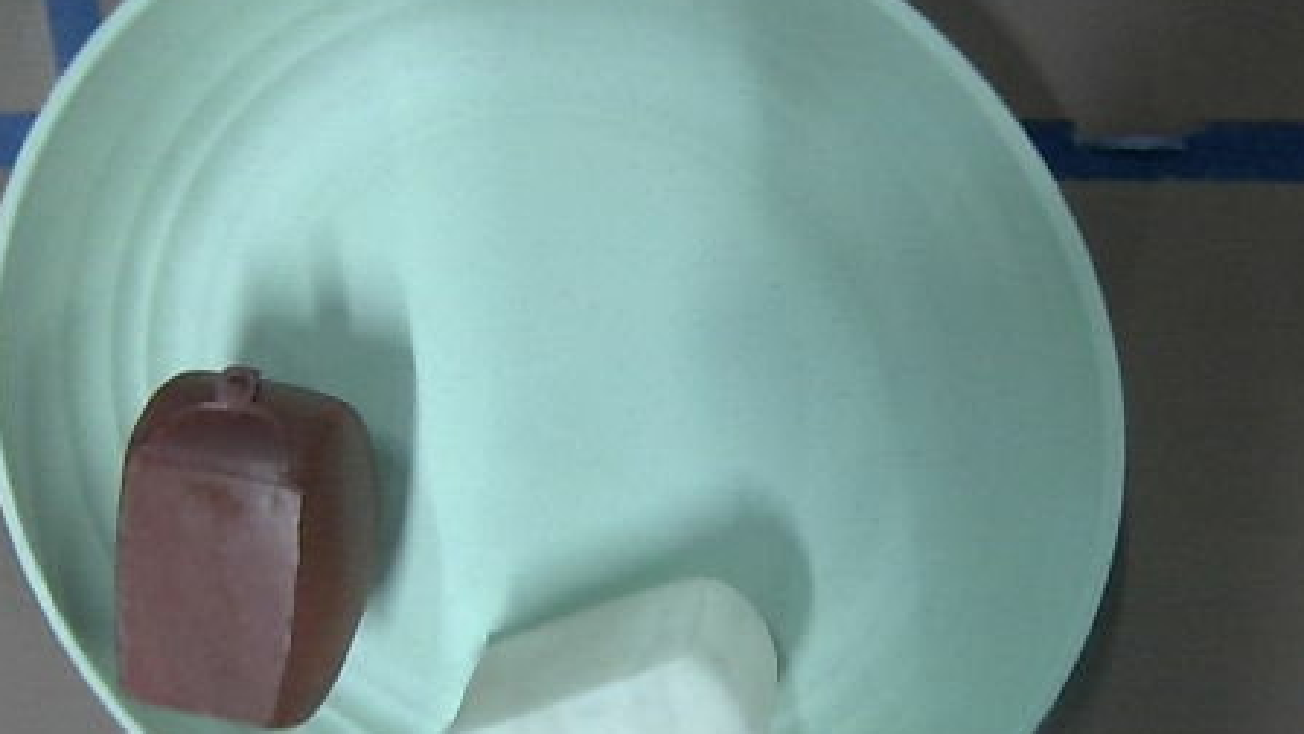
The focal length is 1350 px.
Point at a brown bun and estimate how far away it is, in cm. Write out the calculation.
Location: (245, 546)
Opposite edges: (247, 368), (247, 723)
Span in pixels = 723 - 368 = 355 px
Actual span ≈ 6.2 cm
Distance = focal length * actual span / span in pixels = 1350 * 6.2 / 355 = 23.6 cm
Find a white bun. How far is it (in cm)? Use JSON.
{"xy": [609, 726], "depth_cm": 23.2}
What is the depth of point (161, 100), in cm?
22.5
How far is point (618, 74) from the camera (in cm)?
22.9
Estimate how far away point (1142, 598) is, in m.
0.262
